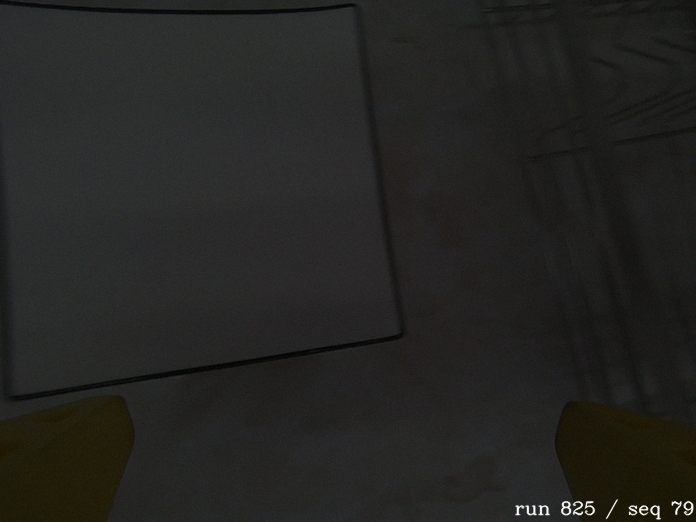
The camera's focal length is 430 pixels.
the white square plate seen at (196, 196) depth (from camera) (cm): 26.3
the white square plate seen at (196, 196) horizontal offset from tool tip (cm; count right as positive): -9.1
